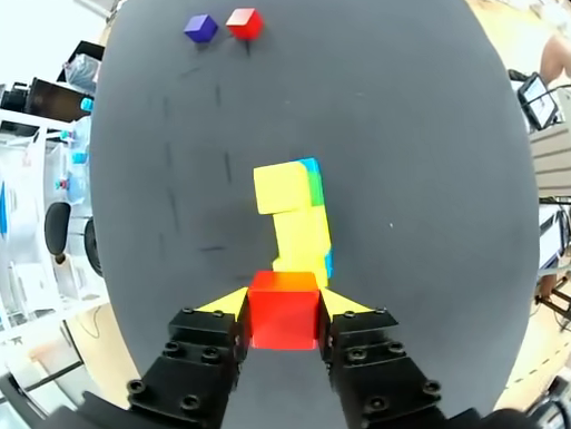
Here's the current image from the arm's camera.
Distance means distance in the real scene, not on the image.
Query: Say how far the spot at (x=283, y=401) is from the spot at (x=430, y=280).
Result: roughly 25.5 cm
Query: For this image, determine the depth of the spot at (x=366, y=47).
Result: roughly 20.3 cm
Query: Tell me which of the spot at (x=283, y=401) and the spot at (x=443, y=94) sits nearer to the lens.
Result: the spot at (x=443, y=94)
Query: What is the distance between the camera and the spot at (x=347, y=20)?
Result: roughly 20.4 cm
